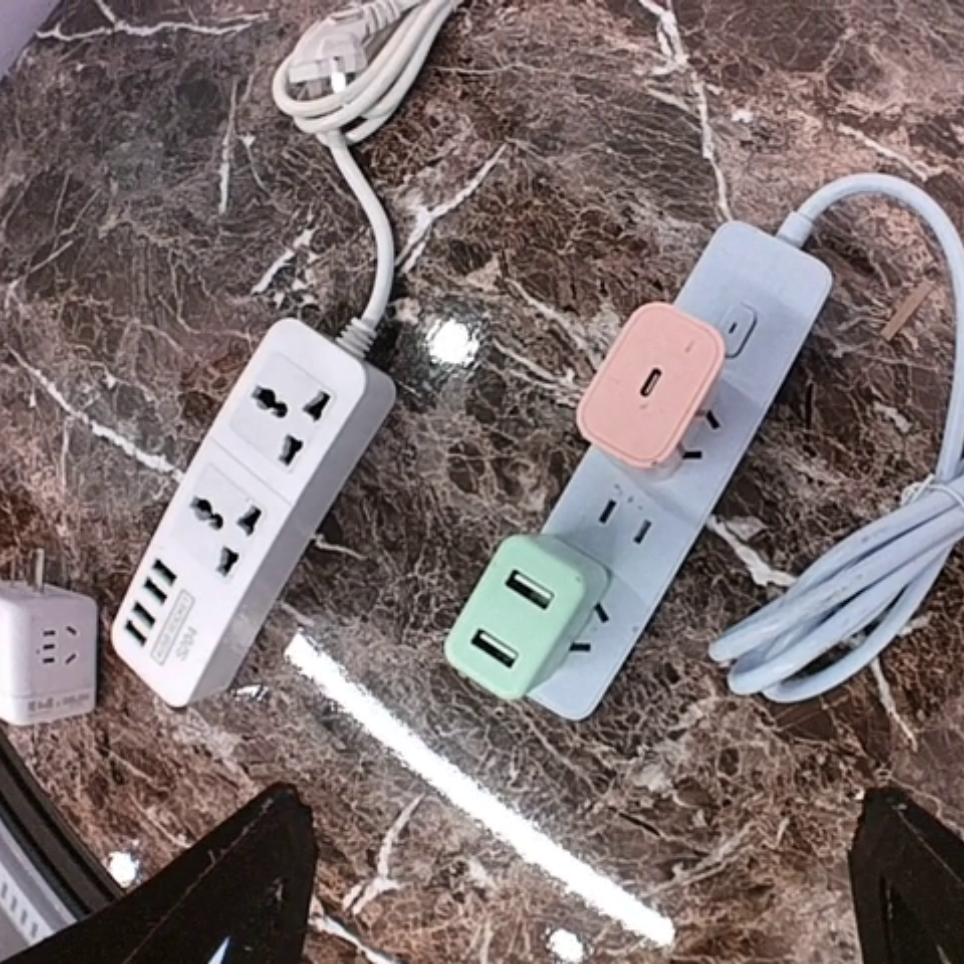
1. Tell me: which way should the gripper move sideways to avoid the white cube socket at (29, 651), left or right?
right
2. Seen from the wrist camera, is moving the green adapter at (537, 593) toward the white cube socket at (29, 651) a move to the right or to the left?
left
